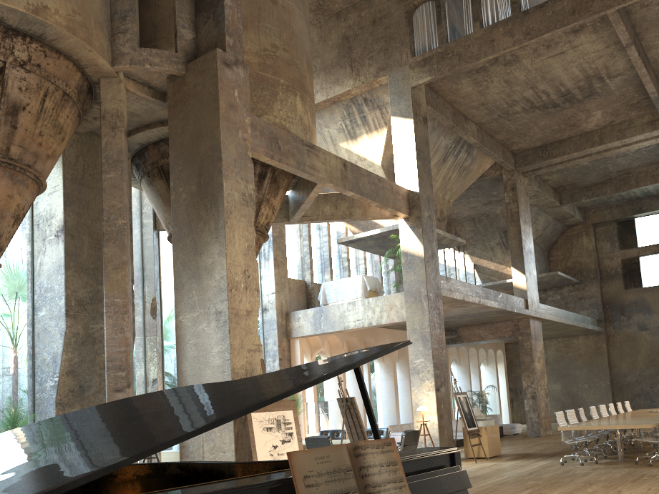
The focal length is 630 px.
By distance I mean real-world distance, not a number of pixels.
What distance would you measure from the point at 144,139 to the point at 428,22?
794 centimetres

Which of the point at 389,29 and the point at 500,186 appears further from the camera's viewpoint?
the point at 500,186

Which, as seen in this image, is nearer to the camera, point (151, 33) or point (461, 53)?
point (151, 33)

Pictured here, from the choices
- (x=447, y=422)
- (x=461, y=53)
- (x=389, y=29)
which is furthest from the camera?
(x=389, y=29)

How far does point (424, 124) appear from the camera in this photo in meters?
15.8

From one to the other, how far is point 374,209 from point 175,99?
632cm

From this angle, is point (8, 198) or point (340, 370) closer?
point (340, 370)

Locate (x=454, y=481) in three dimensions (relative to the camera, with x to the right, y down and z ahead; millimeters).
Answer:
(345, 642, 1655)

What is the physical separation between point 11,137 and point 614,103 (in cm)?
1581

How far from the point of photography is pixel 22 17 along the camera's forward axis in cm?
814

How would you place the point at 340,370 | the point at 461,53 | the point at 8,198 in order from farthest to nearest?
the point at 461,53, the point at 8,198, the point at 340,370

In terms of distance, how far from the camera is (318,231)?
58912 mm

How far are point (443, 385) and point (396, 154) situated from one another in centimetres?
560

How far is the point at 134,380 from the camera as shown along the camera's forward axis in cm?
4200

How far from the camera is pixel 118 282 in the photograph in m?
8.82

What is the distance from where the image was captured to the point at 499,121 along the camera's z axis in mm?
18982

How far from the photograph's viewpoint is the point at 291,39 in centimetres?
1250

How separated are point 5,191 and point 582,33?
12430mm

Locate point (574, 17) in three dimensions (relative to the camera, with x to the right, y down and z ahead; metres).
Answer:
(4.96, -4.59, 13.39)

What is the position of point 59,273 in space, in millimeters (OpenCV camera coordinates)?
(-4484, 449, 10538)

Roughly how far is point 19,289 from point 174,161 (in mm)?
37549

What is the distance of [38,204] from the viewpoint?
11209 mm

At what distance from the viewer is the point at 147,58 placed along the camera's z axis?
938 centimetres
